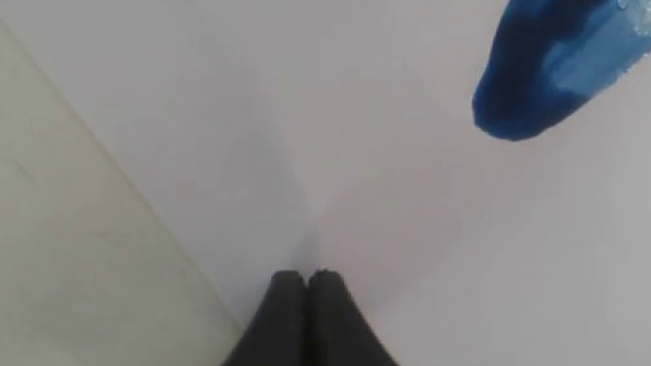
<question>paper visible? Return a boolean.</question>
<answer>True</answer>
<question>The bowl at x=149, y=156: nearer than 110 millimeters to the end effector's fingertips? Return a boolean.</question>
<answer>I don't see any bowl in this image.</answer>
